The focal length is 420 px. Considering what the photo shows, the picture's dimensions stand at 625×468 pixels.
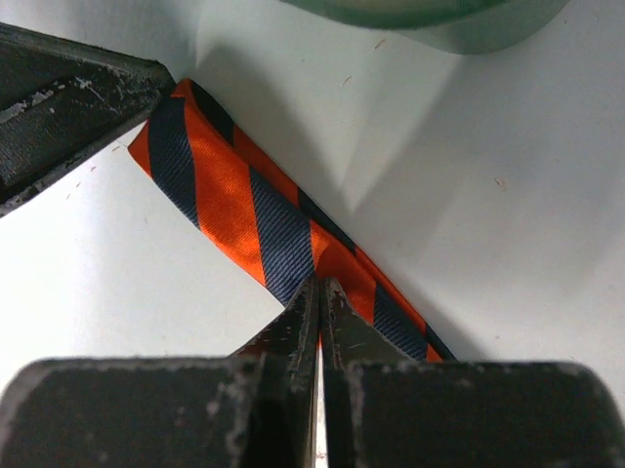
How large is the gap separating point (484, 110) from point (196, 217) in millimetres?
101

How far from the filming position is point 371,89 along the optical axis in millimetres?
134

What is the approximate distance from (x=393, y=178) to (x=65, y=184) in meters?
0.170

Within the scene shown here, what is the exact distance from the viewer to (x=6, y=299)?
26.5cm

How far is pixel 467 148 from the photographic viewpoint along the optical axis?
0.410 feet

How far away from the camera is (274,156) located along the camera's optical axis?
0.511ft

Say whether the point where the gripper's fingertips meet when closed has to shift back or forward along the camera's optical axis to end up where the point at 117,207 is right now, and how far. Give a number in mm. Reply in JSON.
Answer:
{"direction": "forward", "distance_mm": 51}

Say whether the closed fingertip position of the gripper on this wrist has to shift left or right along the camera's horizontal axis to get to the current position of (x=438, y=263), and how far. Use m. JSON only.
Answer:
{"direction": "right", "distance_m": 0.039}

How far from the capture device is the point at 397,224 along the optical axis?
0.140 meters

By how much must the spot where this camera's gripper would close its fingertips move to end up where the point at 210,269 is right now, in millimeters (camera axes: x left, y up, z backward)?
(46, 3, -33)

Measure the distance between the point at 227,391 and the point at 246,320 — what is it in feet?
0.486

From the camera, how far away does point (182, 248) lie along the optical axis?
0.187m

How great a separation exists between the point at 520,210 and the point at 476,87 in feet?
0.125

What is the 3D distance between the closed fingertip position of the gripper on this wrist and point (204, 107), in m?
0.079

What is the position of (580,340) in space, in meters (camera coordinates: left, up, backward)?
(-0.079, -0.032, -0.121)

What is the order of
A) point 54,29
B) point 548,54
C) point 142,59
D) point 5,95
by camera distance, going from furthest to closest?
point 54,29 → point 142,59 → point 5,95 → point 548,54

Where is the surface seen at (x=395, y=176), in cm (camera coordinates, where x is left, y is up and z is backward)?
(-2.7, 1.9, -13.7)

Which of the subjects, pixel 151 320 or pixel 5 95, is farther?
pixel 151 320

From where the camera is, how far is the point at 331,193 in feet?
0.487

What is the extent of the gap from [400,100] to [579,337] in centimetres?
8.9

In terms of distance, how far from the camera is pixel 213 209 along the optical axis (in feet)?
0.484

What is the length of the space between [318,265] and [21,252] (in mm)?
201

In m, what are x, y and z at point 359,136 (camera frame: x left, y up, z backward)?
(-0.016, 0.032, -0.140)

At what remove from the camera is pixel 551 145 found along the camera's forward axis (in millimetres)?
115

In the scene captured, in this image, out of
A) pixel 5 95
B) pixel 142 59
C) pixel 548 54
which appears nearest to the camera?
pixel 548 54

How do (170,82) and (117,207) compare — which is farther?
(117,207)

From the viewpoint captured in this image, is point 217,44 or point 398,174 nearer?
point 398,174
